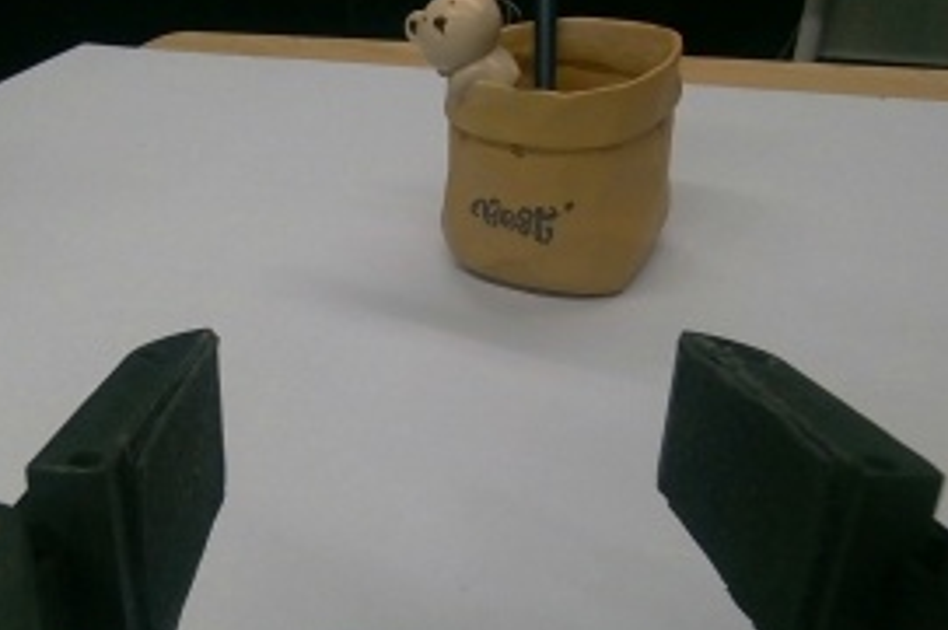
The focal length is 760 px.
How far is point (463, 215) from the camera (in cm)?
27.8
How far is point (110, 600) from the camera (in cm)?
7.5
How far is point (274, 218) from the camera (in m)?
0.363
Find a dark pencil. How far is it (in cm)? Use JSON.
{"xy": [547, 8], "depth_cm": 26.2}
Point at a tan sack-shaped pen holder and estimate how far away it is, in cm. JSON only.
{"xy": [557, 159], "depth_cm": 24.1}
